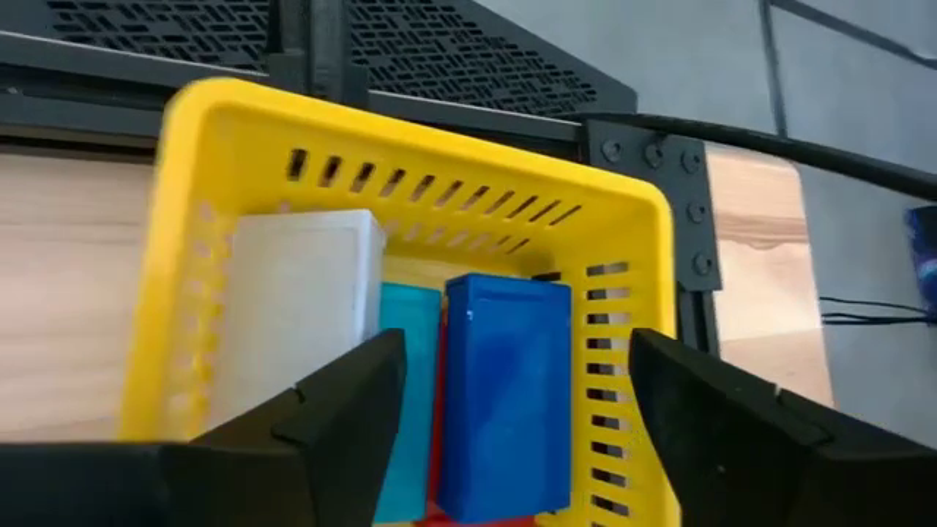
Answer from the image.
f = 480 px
[request] Is the blue block at (x=508, y=344) less than 3 cm from where the fingers end?
[reply] yep
